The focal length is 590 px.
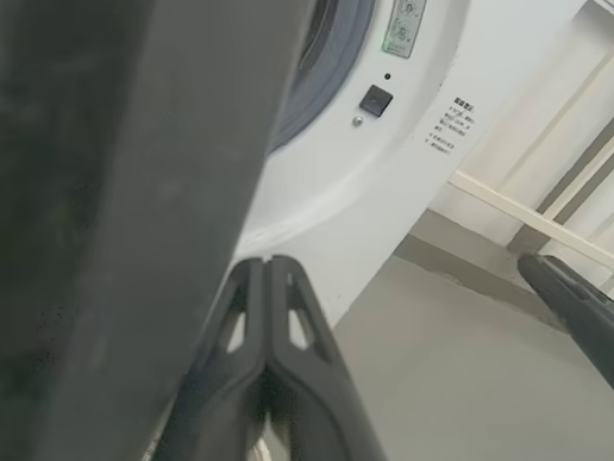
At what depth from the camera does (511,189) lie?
159.1cm

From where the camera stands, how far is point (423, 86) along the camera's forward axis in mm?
478

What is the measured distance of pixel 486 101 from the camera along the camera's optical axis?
1.555 ft

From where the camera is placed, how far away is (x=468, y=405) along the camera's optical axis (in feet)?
3.615

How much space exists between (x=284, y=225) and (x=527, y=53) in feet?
0.816

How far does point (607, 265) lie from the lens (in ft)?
5.235

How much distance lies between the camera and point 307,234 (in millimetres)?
526

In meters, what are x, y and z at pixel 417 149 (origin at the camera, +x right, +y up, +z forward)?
(0.092, 0.068, 0.494)

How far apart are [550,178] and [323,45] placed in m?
1.285

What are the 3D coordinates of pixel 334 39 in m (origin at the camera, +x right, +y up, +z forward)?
(0.022, 0.151, 0.450)

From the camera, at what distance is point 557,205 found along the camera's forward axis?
1.575m

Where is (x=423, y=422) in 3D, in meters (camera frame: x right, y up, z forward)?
(0.189, -0.316, 1.000)

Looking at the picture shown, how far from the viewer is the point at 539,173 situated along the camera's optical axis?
5.143ft

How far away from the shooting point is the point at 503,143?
1.510 m
